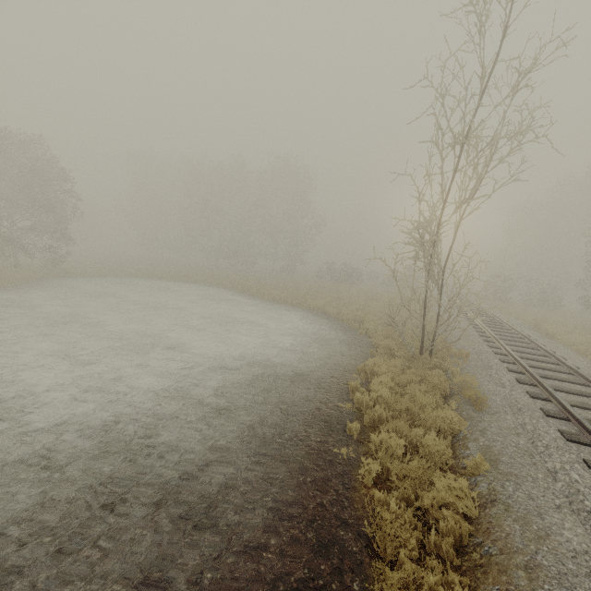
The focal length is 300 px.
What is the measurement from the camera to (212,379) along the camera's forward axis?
869 cm

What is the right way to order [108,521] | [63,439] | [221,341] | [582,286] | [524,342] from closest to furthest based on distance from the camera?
[108,521]
[63,439]
[221,341]
[524,342]
[582,286]

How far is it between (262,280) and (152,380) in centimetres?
2574

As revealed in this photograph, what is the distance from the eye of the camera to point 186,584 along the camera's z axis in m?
3.38

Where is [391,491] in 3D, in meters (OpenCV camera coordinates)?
(1.48, 3.00, 4.52)

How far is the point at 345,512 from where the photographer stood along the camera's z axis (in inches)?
177

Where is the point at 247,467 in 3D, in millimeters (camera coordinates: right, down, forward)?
(-848, 3071, 5270)

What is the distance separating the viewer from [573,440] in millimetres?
5586

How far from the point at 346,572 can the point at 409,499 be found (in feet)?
5.10

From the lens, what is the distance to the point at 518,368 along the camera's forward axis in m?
9.44

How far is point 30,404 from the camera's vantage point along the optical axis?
672 centimetres

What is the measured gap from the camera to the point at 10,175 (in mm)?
22859

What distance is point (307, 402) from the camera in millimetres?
7773

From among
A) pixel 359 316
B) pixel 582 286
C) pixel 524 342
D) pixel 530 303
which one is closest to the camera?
pixel 524 342

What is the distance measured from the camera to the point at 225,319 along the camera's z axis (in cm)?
1638

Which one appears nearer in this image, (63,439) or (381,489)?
(381,489)

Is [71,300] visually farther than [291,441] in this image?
Yes

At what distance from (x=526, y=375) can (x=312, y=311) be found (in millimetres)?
12738

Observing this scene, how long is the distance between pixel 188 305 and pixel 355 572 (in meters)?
17.7

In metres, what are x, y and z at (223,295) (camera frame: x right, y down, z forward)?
(-5.95, -0.04, 24.25)

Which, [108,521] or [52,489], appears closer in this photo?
[108,521]

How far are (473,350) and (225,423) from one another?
10.3 meters
